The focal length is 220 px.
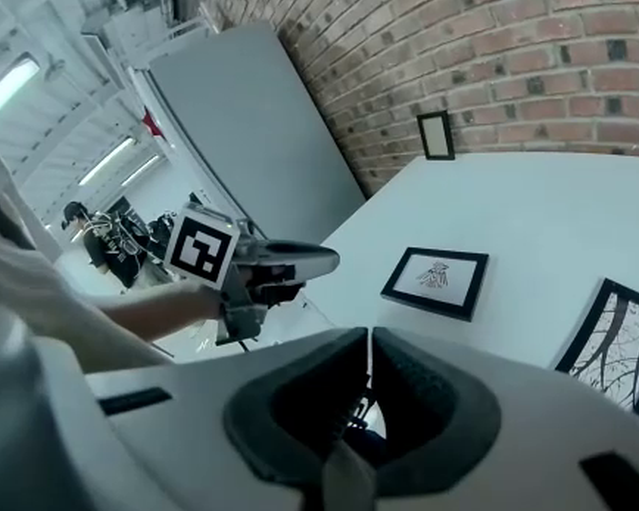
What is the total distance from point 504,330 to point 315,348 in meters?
0.263

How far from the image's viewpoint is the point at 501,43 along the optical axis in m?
0.243

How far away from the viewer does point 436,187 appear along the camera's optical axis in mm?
503

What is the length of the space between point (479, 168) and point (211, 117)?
2.871 feet

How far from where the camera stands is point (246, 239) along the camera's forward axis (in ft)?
0.875

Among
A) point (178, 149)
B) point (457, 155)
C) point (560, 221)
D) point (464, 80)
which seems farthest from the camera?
point (178, 149)

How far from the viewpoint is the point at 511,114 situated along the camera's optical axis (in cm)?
34.4

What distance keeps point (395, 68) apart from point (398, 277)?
62.1 centimetres

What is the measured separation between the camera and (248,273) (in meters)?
0.249

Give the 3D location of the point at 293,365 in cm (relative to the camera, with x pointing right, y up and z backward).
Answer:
(-1.0, -3.8, -7.7)

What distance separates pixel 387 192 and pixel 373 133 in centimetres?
34.0

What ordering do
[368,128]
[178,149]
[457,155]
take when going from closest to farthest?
[457,155] → [178,149] → [368,128]

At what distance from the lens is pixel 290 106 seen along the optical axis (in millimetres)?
795

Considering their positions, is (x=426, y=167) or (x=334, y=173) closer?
(x=426, y=167)

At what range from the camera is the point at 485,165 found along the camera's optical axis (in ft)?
1.448

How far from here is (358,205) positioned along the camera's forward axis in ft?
3.522

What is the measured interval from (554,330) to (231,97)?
1033 millimetres

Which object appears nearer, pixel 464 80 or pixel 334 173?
pixel 464 80

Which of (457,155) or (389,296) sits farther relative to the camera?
(457,155)

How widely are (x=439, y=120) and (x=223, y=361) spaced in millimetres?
708

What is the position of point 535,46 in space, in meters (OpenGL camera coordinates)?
(0.416, 0.423, -0.192)

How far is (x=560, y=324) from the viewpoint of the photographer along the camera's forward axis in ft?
0.543

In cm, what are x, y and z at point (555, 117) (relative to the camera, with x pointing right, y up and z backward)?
(51.6, 30.2, -25.9)
